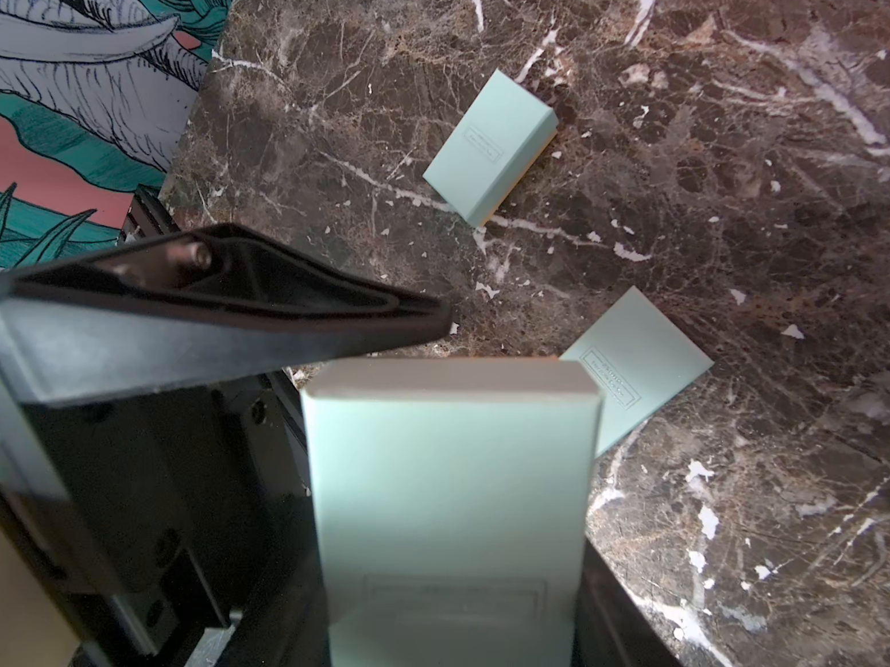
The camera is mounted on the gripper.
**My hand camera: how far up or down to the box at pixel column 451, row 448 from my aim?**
0.040 meters up

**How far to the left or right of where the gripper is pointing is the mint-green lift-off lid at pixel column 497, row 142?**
0.032 meters to the right

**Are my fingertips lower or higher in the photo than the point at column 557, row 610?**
Higher

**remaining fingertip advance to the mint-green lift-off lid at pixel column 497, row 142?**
Around 0.211 meters

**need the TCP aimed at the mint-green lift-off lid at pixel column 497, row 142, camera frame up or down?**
Up

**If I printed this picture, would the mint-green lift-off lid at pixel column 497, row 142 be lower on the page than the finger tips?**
No

